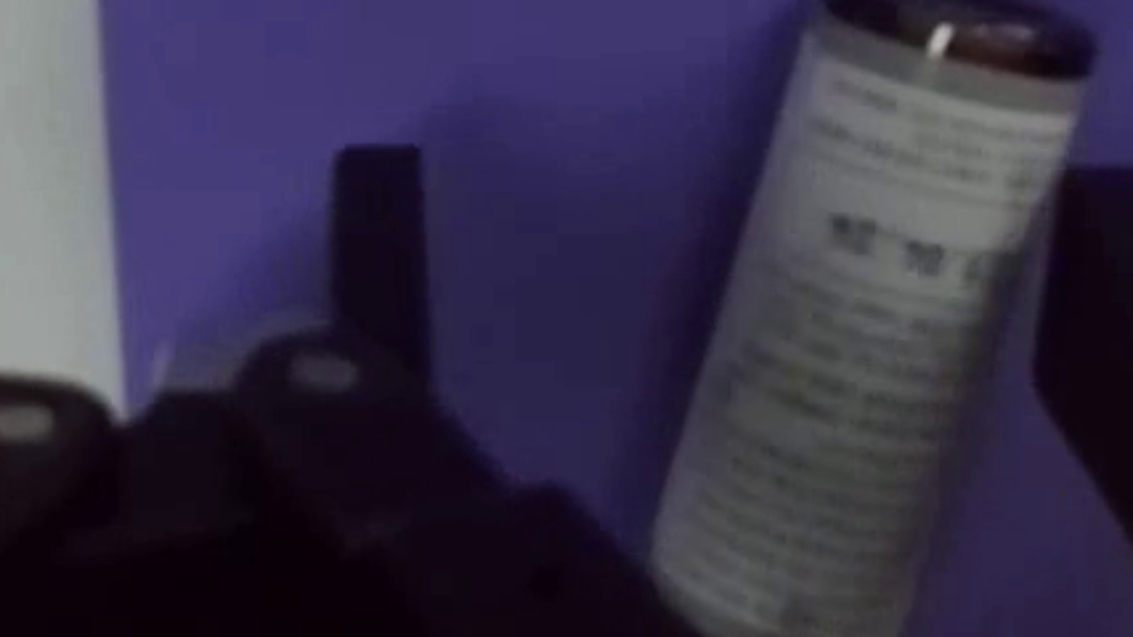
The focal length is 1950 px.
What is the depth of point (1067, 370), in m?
0.164
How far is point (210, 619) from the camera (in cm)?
11.7
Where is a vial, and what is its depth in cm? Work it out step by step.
Location: (866, 359)
Opposite edges: (726, 282), (998, 364)
Apparent span = √((998 − 726)² + (364 − 282)²) = 284 px
Physical span ≈ 2.6 cm
Distance from the camera = focal length × physical span ÷ apparent span = 1950 × 2.6 ÷ 284 = 17.9 cm
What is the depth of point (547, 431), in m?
0.194
